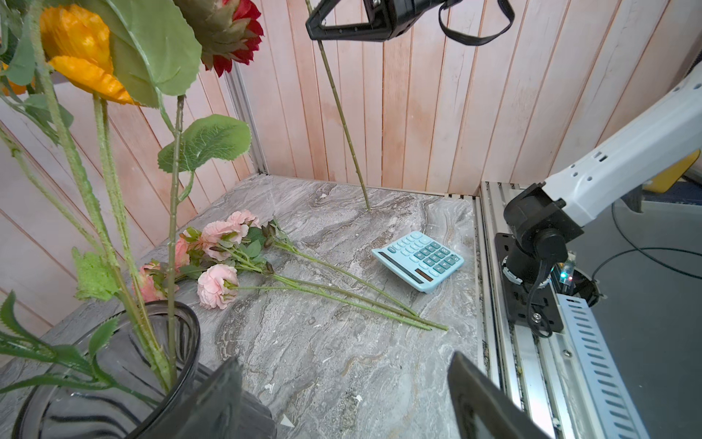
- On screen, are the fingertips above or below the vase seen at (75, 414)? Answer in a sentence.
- In the image, the fingertips are above the vase seen at (75, 414).
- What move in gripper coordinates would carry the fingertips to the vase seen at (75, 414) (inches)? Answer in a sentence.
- The TCP reaches the vase seen at (75, 414) after a tool-frame translation of 6.5 in left, 3.0 in down and 0.9 in forward.
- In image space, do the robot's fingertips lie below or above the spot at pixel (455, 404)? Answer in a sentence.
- The robot's fingertips appear above the spot at pixel (455, 404) in the frame.
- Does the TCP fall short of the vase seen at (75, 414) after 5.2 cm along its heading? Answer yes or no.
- no
